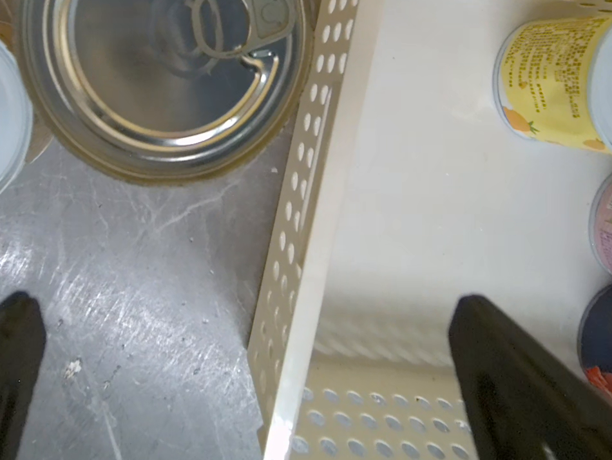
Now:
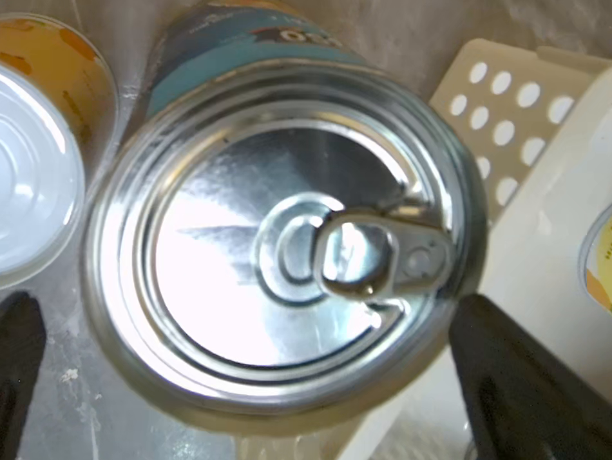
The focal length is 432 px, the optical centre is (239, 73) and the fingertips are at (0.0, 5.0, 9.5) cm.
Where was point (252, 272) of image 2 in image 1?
[155, 56]
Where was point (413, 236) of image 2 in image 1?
out of view
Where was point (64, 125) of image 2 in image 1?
[1, 47]
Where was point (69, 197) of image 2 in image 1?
[17, 111]
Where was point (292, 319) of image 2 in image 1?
[195, 86]
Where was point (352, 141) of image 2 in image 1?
out of view
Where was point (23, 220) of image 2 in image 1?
out of view
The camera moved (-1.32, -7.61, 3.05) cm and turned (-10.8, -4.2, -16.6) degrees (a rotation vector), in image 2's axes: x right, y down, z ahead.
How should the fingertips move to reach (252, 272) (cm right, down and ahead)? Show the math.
In image 1: (155, 56)
Lens distortion: small
With the camera's turn undone = (155, 56) rotated by (10.8, 4.2, 16.6) degrees = (205, -45)
Shift in y = -45 − 272 = -317 px
Pixels from centre = -45 − 73 = -118 px
Depth = (focal length × move down − pixels from centre × move ahead) ÷ shift = (432 × (-7.61) − (-118) × 3.05) ÷ (-317) = (-3287.52 − (-359.9)) ÷ (-317) = -2927.62 ÷ (-317) = 9.2 cm
Right of the camera ≈ 0.3 cm
Down from the camera ≈ 4.0 cm
From the fingertips = (right, down, depth) − fingertips = (0.3, 4.0, 9.2) − (0.0, 5.0, 9.5) = (0.3, -1.0, -0.3) cm
Between the fingers? maybe
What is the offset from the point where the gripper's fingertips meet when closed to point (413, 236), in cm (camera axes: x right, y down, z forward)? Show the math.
In image 1: out of view, so can't triangulate
Depth ≈ 9.5 cm
Right of the camera ≈ 3.8 cm
Down from the camera ≈ 3.4 cm
From the fingertips = (right, down, depth) − fingertips = (3.8, 3.4, 9.5) − (0.0, 5.0, 9.5) = (3.8, -1.6, 0.0) cm
Between the fingers? maybe
